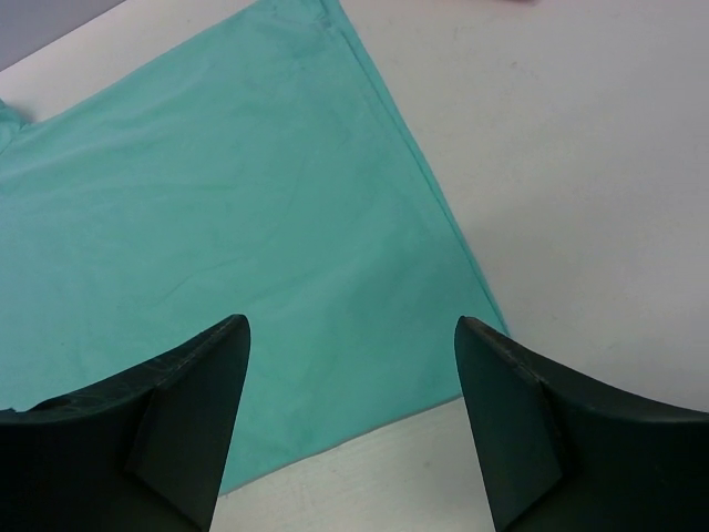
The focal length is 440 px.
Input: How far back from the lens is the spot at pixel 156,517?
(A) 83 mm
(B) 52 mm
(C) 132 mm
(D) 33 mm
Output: (A) 83 mm
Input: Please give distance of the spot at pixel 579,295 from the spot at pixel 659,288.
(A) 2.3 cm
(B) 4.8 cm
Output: (B) 4.8 cm
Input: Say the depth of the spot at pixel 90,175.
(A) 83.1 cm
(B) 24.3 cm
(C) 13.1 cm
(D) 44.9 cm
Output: (D) 44.9 cm
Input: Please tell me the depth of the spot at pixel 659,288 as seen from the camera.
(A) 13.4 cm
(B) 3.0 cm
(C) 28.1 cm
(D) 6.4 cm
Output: (C) 28.1 cm
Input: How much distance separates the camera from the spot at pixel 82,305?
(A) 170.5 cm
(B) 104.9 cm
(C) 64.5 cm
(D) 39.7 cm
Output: (D) 39.7 cm
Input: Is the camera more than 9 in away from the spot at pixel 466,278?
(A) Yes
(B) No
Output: (A) Yes
